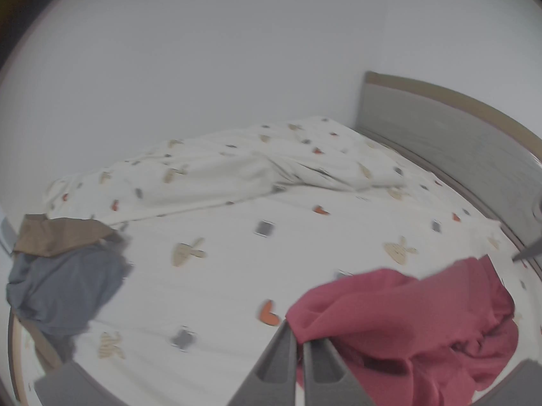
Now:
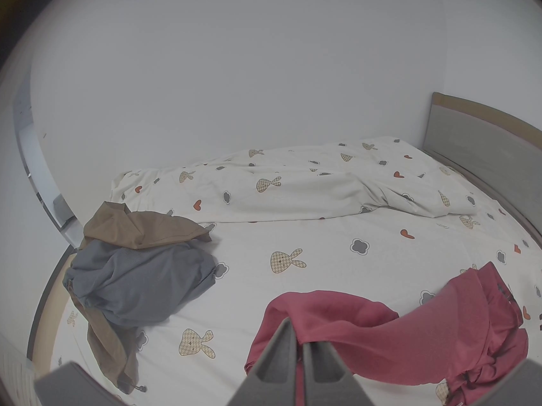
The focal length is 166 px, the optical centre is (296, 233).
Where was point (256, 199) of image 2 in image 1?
[165, 191]
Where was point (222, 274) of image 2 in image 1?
[128, 274]
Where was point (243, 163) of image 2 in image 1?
[160, 155]
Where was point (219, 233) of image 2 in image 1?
[131, 232]
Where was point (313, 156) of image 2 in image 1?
[231, 140]
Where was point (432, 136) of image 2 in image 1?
[365, 115]
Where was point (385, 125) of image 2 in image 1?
[315, 106]
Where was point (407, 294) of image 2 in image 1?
[314, 274]
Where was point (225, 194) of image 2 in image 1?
[137, 190]
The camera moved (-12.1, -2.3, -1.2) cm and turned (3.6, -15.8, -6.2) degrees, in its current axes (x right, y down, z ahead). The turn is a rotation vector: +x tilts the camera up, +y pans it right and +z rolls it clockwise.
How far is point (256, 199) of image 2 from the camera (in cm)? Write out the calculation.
Match in image 1: (165, 191)
Lens distortion: too large to triangulate
Estimated depth ≈ 49.7 cm
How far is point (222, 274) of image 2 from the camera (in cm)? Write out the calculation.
Match in image 1: (128, 274)
Lens distortion: too large to triangulate
Estimated depth ≈ 36.3 cm
